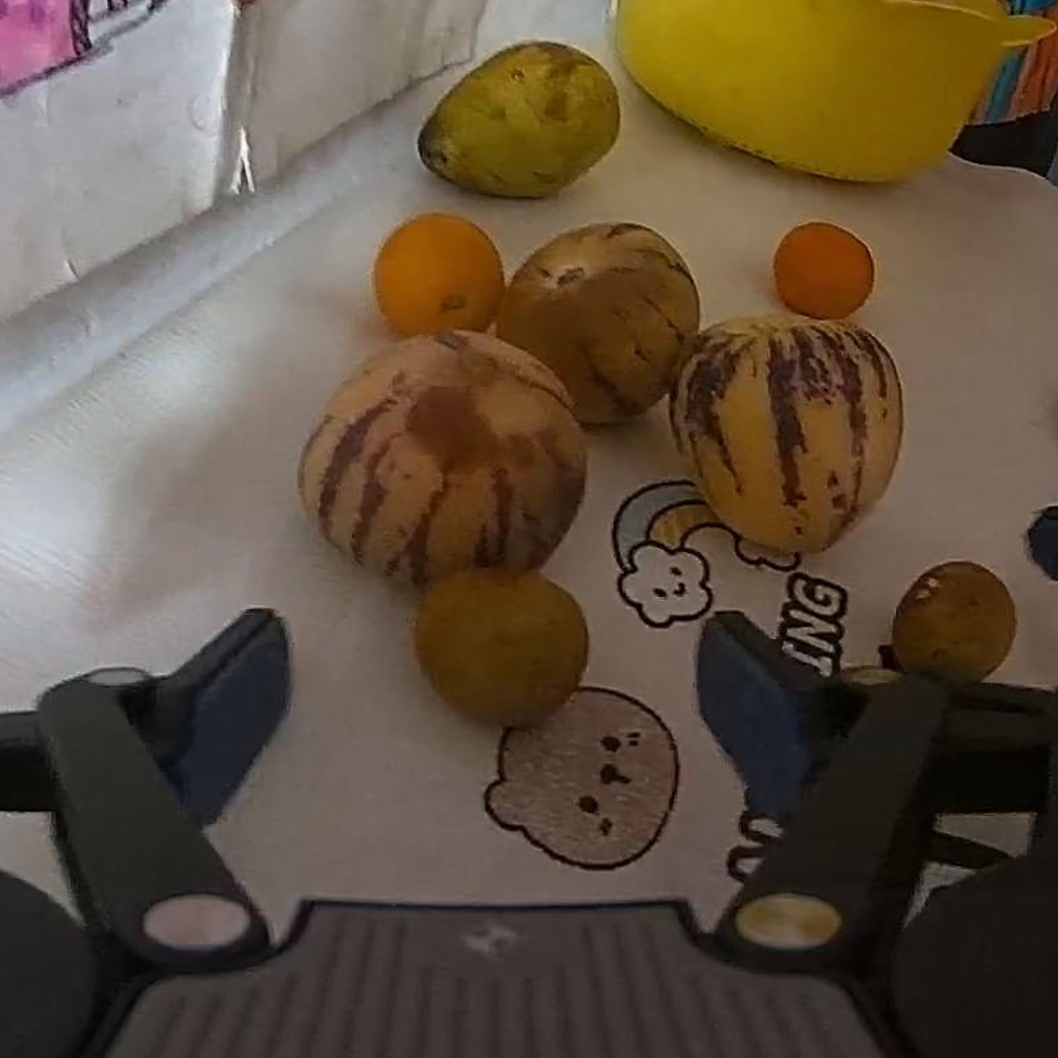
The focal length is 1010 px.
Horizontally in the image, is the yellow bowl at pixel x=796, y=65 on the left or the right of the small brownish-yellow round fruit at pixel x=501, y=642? right
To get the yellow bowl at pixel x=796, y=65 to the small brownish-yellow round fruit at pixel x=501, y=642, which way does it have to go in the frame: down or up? down
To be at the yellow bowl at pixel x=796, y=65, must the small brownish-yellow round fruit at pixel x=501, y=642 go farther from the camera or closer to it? farther
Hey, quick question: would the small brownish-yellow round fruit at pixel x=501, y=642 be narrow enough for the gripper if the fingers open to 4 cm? yes
